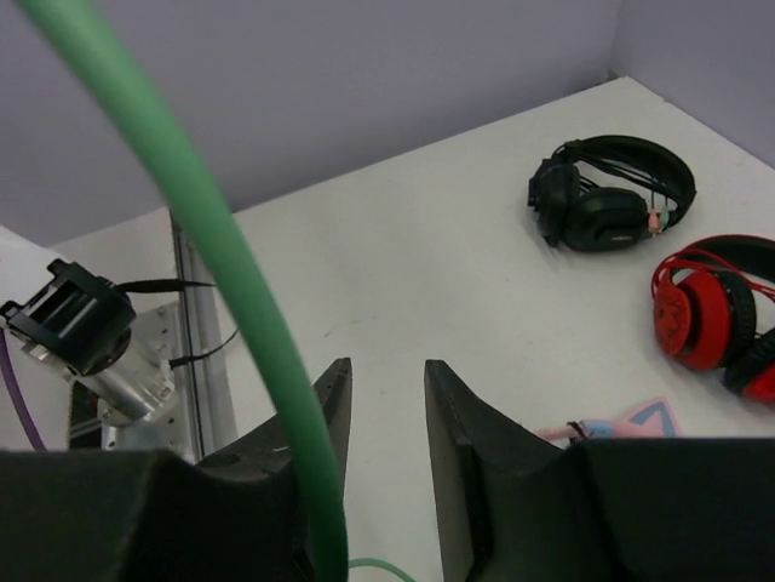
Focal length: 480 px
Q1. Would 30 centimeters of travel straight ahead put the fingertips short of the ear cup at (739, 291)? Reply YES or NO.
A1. NO.

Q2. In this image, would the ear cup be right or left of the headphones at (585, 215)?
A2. Right.

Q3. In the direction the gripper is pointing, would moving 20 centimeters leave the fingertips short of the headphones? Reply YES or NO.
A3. YES.

